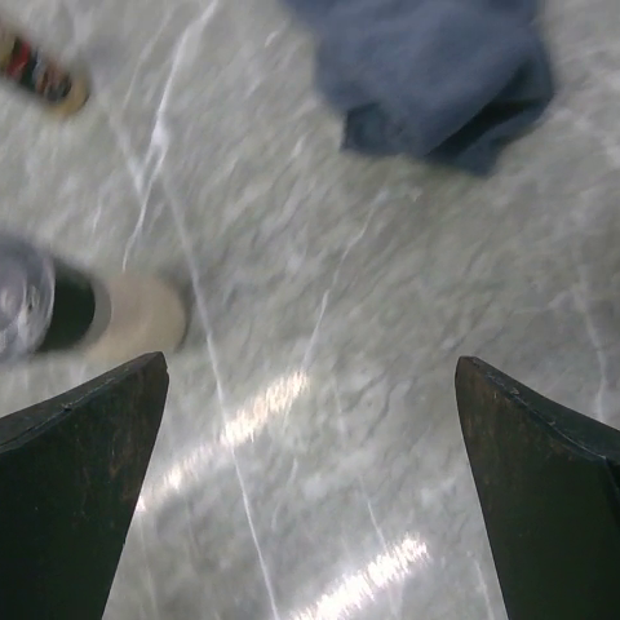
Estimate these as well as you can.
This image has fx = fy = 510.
gripper axis vs the dark blue-grey cloth at pixel [435, 80]: inside 31 millimetres?
No
What is the remaining forward travel for the fingers to reach the dark blue-grey cloth at pixel [435, 80]?
Approximately 176 millimetres
